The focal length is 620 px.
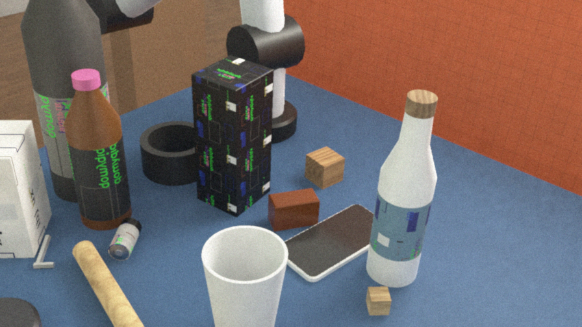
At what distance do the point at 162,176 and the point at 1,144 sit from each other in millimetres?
230

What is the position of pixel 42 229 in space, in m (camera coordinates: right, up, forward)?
(-0.304, -0.081, 0.759)

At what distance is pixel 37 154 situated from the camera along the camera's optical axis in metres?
0.74

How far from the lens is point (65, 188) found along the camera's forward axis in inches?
31.88

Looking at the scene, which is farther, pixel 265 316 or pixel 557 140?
pixel 557 140

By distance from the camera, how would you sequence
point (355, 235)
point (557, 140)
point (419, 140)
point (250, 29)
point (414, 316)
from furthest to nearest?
point (557, 140) → point (250, 29) → point (355, 235) → point (414, 316) → point (419, 140)

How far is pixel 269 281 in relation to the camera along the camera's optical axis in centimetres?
56.1

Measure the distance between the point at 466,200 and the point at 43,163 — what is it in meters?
0.60

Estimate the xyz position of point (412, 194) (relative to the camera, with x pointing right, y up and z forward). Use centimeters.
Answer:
(12.5, -3.3, 64.2)

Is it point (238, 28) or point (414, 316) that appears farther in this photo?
point (238, 28)

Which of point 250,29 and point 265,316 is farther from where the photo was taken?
point 250,29

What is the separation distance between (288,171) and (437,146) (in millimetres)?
250

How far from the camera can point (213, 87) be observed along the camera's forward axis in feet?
2.38

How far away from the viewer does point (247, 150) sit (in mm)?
772

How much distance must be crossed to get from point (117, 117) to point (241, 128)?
145mm

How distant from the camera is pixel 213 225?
0.79m

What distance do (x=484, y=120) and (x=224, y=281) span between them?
2.006 feet

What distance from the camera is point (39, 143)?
2583 millimetres

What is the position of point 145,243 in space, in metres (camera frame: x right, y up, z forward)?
(-0.178, -0.098, 0.759)

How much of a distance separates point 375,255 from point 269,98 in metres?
0.23

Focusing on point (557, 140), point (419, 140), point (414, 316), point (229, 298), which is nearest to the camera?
point (229, 298)

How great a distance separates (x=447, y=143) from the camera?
0.99 meters

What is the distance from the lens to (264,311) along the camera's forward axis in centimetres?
58.6
